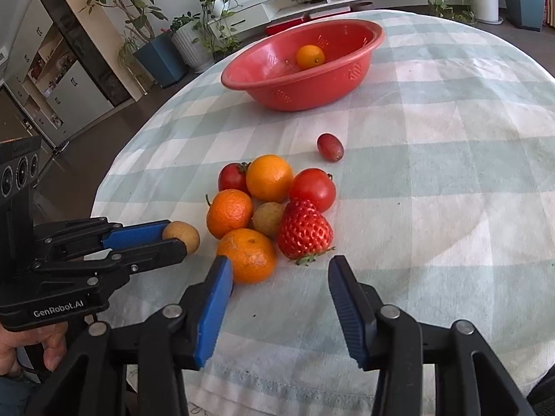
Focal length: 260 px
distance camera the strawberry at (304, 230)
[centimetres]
It's roughly 14.6cm from the lens.
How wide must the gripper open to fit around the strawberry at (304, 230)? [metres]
About 0.030m.
